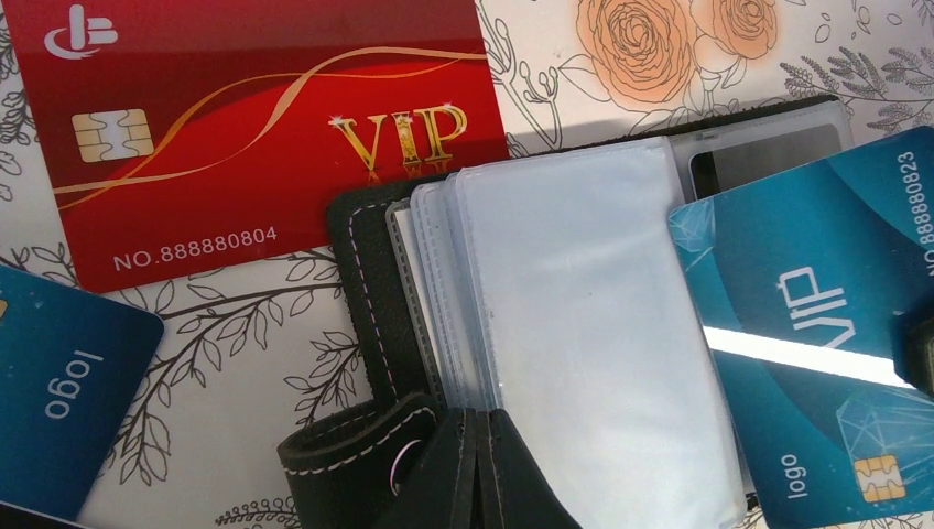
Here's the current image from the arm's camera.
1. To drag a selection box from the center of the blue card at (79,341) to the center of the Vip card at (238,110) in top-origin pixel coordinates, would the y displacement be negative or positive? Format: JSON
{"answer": "negative"}
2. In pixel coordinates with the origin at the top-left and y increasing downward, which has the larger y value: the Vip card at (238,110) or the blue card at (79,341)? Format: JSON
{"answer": "the blue card"}
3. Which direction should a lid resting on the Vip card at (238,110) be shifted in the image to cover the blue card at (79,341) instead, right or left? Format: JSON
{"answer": "left"}
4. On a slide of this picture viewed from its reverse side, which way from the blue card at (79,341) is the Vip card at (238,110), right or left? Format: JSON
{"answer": "left"}
